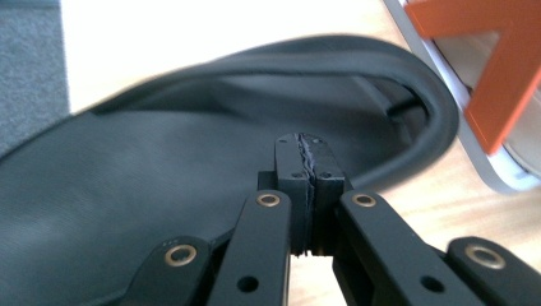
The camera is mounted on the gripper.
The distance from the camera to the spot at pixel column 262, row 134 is 0.164 m.
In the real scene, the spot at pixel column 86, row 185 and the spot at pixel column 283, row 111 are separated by 0.110 m, point to point.
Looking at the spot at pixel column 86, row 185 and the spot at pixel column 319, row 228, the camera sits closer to the spot at pixel column 319, row 228.
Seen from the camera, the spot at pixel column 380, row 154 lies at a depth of 0.186 m.
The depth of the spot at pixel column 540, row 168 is 0.200 m.
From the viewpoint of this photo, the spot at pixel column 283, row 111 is 0.170 m away.
